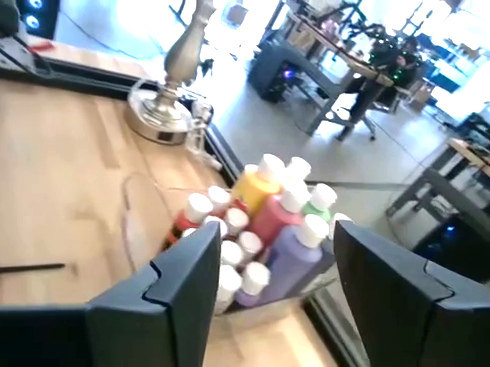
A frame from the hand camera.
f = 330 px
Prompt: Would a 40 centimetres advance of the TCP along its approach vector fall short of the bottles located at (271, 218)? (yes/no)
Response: No

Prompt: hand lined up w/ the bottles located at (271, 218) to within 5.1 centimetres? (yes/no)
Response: No

